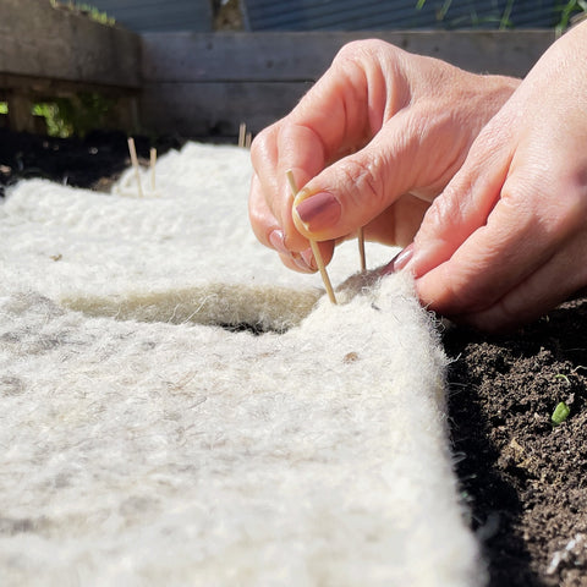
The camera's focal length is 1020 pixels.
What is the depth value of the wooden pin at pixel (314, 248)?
~18.1 inches

